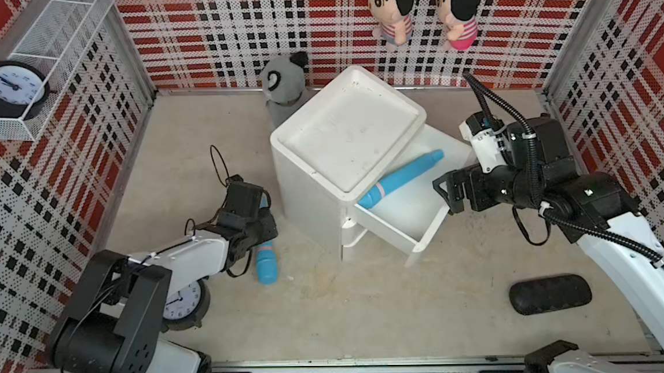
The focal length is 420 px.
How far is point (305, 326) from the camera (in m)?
0.832
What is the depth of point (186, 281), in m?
0.561
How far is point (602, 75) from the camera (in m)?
1.048
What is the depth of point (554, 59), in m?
1.193
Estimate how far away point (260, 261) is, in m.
0.872
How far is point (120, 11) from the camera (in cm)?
106.3
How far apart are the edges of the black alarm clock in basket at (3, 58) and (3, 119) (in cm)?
9.7
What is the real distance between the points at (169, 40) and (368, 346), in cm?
89.4
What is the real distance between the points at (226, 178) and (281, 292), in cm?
26.2
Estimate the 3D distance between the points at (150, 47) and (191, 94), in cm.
18.3
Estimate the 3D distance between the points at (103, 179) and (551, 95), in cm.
125.3
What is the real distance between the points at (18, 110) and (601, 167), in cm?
122.4
